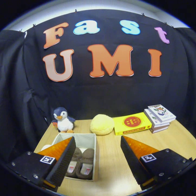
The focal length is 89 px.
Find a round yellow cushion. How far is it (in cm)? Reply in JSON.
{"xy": [102, 124], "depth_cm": 52.2}
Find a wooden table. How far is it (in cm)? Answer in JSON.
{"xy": [166, 141], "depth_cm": 38.0}
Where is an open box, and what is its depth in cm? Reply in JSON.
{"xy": [95, 152], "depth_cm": 27.9}
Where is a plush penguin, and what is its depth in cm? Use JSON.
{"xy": [63, 120], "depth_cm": 56.3}
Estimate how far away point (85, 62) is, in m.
0.641
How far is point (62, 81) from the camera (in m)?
0.738
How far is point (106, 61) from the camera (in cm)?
62.4
